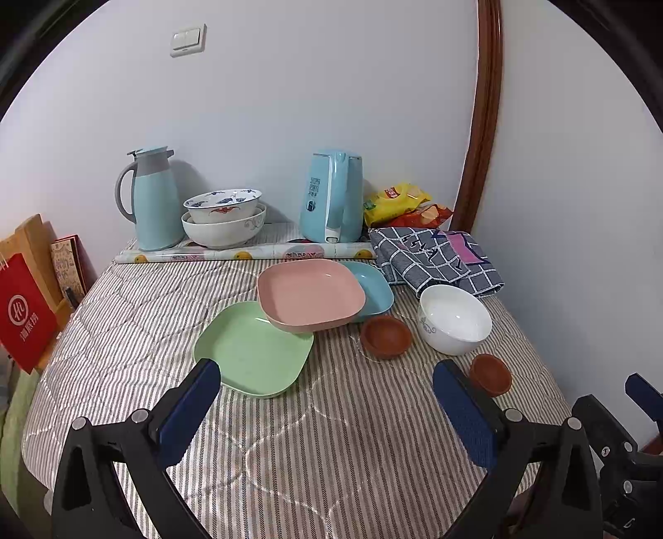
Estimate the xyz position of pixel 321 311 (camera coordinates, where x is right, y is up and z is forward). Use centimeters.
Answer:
(-0.8, -3.5, 35.5)

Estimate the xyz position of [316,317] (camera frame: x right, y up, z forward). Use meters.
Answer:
(-0.014, -0.043, 0.347)

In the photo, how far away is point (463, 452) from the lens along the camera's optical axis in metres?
0.221

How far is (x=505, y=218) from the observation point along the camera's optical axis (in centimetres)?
55.2

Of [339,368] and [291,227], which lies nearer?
[339,368]

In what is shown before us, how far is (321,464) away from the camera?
21.7 cm

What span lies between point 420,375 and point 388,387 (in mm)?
53

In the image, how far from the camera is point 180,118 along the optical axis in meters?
0.454

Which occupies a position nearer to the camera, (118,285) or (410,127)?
(118,285)

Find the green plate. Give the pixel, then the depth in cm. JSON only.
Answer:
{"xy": [253, 348], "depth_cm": 32.7}

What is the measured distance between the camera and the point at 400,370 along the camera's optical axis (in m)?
0.323

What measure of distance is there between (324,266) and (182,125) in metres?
0.521

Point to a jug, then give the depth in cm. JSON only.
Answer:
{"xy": [150, 200], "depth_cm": 44.1}

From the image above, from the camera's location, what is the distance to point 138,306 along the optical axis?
367mm

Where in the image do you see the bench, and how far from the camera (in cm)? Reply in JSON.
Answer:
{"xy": [331, 455], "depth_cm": 22.6}

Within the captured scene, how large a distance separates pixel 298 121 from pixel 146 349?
0.581 m

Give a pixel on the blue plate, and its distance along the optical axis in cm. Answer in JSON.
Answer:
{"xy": [372, 285], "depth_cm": 44.9}

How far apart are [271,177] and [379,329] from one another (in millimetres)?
472

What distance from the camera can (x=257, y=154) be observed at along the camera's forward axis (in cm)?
55.7

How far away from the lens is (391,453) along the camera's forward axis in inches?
9.00

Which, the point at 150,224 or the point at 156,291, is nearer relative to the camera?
the point at 156,291

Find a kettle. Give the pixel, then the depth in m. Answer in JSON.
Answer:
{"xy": [332, 195], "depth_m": 0.445}

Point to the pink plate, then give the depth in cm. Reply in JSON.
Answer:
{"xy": [311, 294], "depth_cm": 38.0}
